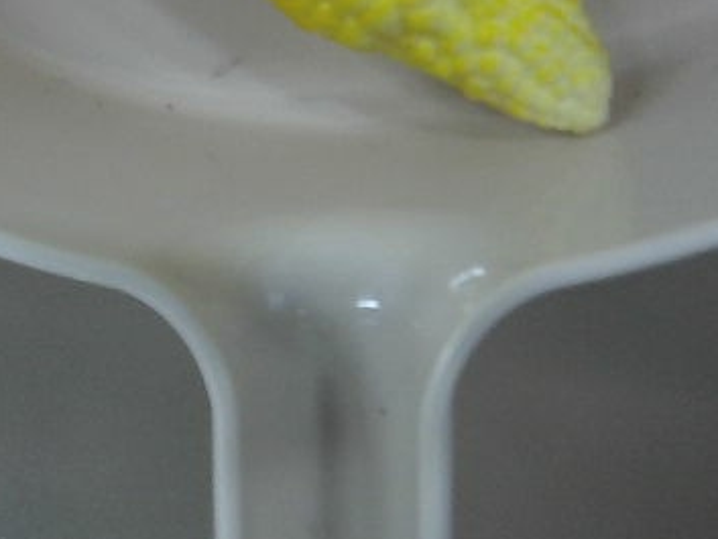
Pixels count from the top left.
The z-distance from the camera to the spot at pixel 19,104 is 17.1cm.
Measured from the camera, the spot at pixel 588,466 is 25.6cm away.
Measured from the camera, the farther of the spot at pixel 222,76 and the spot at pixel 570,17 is the spot at pixel 222,76.
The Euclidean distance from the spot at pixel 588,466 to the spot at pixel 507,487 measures 2.2cm.
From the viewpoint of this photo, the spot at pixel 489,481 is 26.1cm away.
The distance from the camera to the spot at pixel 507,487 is 26.0cm.
